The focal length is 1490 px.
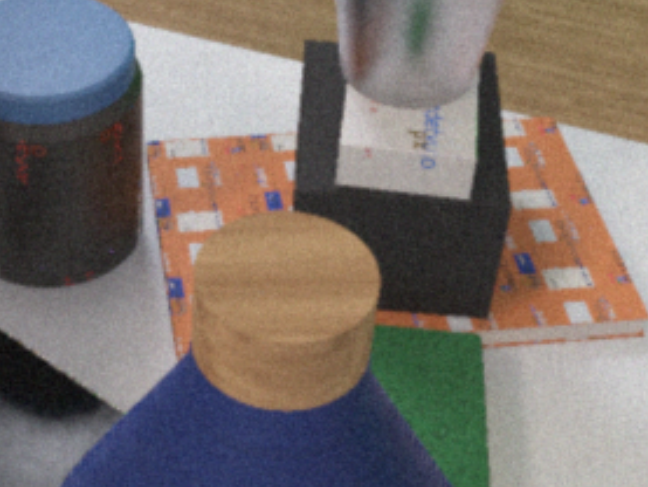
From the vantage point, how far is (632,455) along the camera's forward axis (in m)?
0.626

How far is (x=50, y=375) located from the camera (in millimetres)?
618

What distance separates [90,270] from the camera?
0.659 metres

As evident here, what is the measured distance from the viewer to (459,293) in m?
0.647
